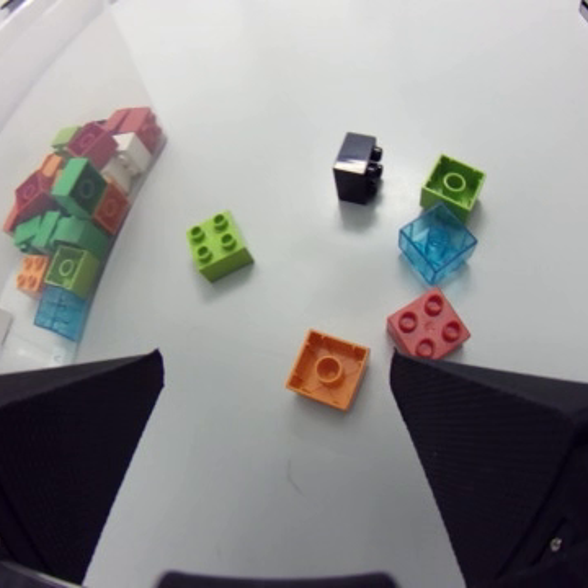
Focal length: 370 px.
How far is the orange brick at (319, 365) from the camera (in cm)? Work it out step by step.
Real size: about 3.4 cm
Edges: (297, 357), (360, 381)
Size in the image = sqrt((360 - 297)^2 + (381 - 357)^2) = 67 px
Depth = focal length * real size / size in the image = 370 * 3.4 / 67 = 18.8 cm
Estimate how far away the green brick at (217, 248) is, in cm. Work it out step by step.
Real size: about 3.5 cm
Edges: (204, 222), (229, 272)
Size in the image = sqrt((229 - 204)^2 + (272 - 222)^2) = 56 px
Depth = focal length * real size / size in the image = 370 * 3.5 / 56 = 23.1 cm
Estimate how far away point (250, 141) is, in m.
0.278
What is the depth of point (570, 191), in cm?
19.1
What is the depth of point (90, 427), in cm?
6.3
